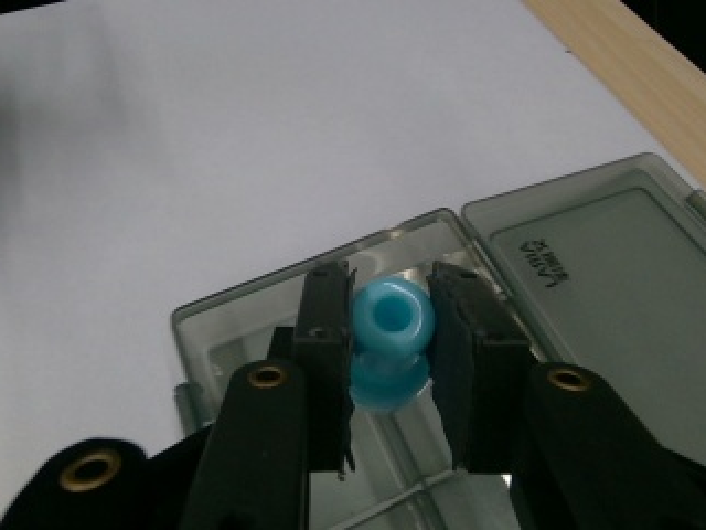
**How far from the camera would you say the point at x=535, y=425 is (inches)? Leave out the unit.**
2.5

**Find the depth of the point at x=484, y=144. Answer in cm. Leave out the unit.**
29.0

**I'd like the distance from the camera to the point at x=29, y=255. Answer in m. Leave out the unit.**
0.253

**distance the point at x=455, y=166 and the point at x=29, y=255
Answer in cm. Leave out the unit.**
24.2

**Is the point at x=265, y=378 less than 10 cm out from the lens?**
Yep.

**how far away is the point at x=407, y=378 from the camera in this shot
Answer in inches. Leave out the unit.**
3.7

